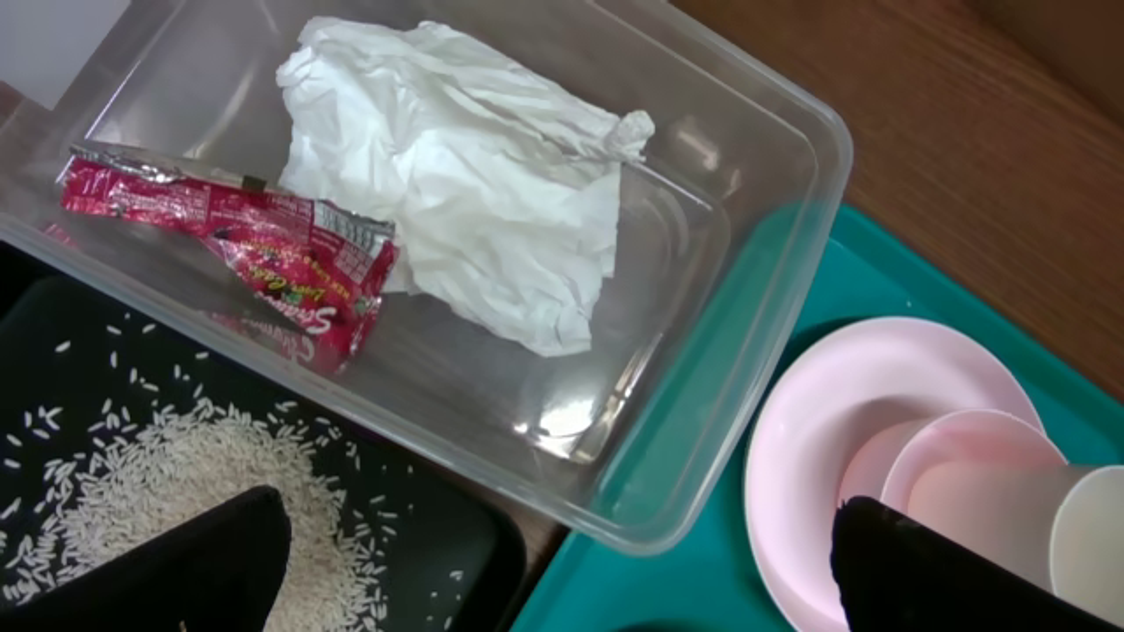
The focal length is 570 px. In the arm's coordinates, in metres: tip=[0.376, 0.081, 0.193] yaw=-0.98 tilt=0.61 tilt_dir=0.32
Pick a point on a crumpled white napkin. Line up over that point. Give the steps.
Crumpled white napkin: pixel (468, 167)
Where the gripper would land: (488, 435)
Offset right in the image ≈ -0.015 m
Offset up in the image ≈ 0.129 m
Image right, in the arm's axes = (cos(yaw), sin(yaw)) = (cos(-0.98), sin(-0.98)) = (0.557, -0.830)
Image up, in the arm's axes = (-sin(yaw), cos(yaw)) = (0.830, 0.557)
Move = offset right × image right + offset up × image up = -0.015 × (0.557, -0.830) + 0.129 × (0.830, 0.557) = (0.099, 0.084) m
Target = tip + move = (0.376, 0.081) + (0.099, 0.084) = (0.475, 0.165) m
Distance to move = √(0.099² + 0.084²) = 0.130 m
Lined up to begin with (within 0.02 m)? 0.130 ≥ 0.02, so no
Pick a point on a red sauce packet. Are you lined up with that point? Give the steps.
Red sauce packet: pixel (246, 246)
Where the gripper would land: (488, 435)
Offset right in the image ≈ -0.112 m
Offset up in the image ≈ 0.086 m
Image right, in the arm's axes = (cos(yaw), sin(yaw)) = (cos(-0.98), sin(-0.98)) = (0.557, -0.830)
Image up, in the arm's axes = (-sin(yaw), cos(yaw)) = (0.830, 0.557)
Move = offset right × image right + offset up × image up = -0.112 × (0.557, -0.830) + 0.086 × (0.830, 0.557) = (0.009, 0.141) m
Target = tip + move = (0.376, 0.081) + (0.009, 0.141) = (0.385, 0.222) m
Distance to move = √(0.009² + 0.141²) = 0.141 m
Lined up (within 0.02 m)? 0.141 ≥ 0.02, so no
